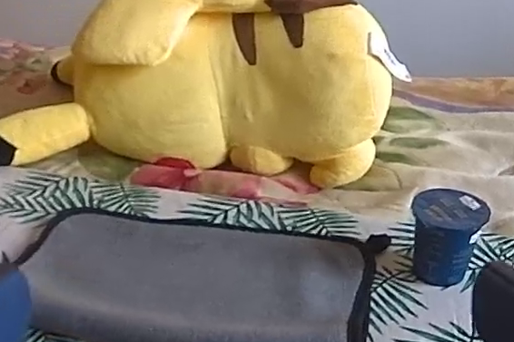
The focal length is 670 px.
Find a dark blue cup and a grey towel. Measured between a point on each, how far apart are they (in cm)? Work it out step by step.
Dark blue cup: at (449, 218), depth ≈ 52.6 cm
Grey towel: at (192, 291), depth ≈ 51.3 cm
Difference in the image plane ≈ 21.4 cm
Depth difference = 52.6 - 51.3 = 1.3 cm
Straight-line distance = sqrt(difference in the image plane^2 + depth difference^2) = sqrt(21.4^2 + 1.3^2) = 21.4 cm
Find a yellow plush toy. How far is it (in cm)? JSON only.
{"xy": [192, 66], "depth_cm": 74.5}
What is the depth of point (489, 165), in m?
0.783
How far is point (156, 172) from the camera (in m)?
0.740
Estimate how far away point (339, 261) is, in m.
0.559
